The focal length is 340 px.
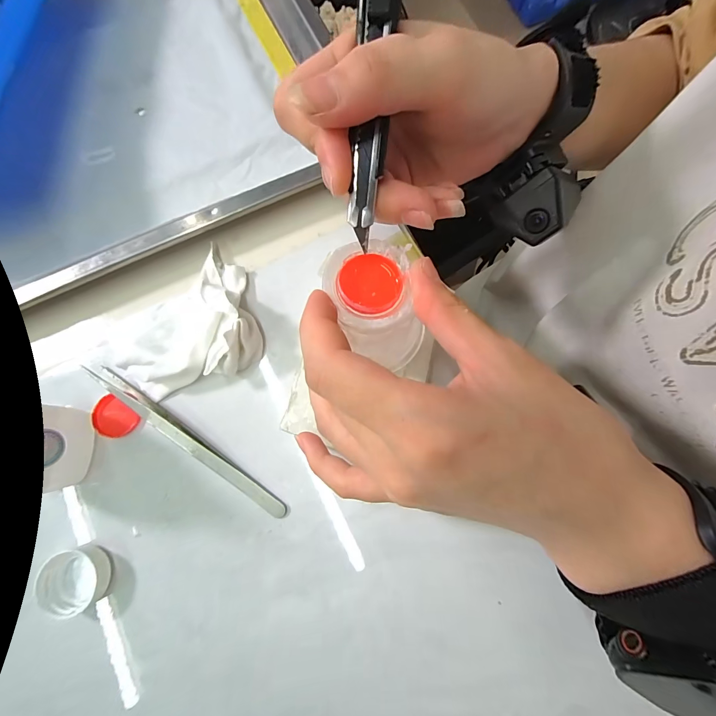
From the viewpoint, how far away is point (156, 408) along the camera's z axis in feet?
0.636

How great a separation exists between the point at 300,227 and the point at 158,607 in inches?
8.96

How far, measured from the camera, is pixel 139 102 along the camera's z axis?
0.240 metres

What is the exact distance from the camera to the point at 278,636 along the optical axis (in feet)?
0.551

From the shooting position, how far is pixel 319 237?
0.722ft

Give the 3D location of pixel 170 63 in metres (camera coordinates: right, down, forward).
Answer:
(-0.138, -0.217, 0.250)

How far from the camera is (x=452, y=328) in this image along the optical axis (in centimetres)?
12.3

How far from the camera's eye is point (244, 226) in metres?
0.218

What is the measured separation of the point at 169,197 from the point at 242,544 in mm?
222

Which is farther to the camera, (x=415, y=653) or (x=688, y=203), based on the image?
(x=688, y=203)

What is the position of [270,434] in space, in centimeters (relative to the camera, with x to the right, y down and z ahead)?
(-4.9, 4.3, 19.2)

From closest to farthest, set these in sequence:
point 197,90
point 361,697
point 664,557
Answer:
point 664,557 < point 361,697 < point 197,90

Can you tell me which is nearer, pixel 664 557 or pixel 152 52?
pixel 664 557

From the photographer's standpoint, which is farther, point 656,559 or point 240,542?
point 240,542

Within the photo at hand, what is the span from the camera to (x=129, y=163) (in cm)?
22.9

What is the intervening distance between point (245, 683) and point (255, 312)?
0.625 feet

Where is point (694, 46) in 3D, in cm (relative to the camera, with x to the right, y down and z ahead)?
(19.3, -17.8, 19.4)

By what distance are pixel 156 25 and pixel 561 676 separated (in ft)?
1.590

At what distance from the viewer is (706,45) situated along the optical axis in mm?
190

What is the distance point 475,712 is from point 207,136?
1.189 feet

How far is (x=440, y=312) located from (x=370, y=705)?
0.611 feet

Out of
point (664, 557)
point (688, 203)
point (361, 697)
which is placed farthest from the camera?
point (688, 203)

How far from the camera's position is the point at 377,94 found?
0.113 m
